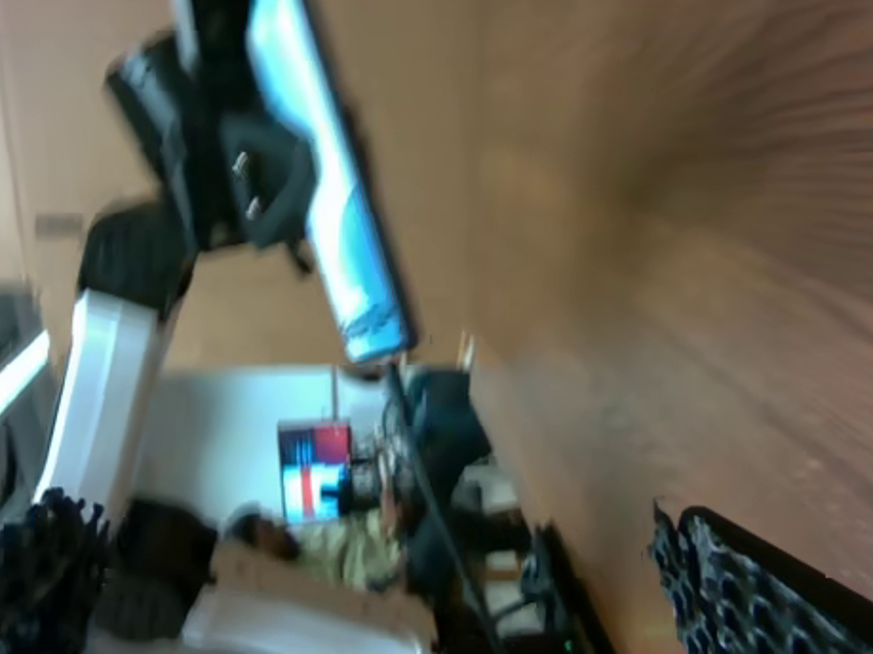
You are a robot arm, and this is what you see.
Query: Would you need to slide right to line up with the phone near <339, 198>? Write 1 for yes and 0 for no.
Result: 0
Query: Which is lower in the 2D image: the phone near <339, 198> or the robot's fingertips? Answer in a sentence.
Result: The robot's fingertips are lower in the 2D image.
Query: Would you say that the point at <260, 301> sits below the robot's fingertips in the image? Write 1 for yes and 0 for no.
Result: 0.
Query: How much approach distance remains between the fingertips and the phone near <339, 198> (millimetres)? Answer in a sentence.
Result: The fingertips would draw level with the phone near <339, 198> after a forward move of 161mm.
